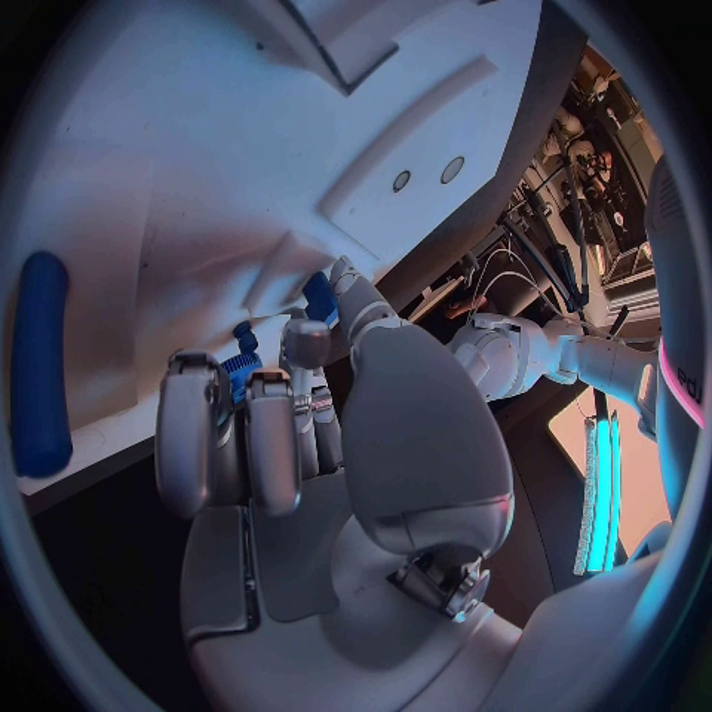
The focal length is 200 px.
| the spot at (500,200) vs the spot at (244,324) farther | the spot at (500,200) |
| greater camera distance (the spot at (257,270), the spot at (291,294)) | the spot at (291,294) |
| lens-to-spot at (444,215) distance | 175 millimetres |
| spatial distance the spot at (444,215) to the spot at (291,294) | 167 millimetres |
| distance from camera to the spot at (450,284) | 1346 millimetres |
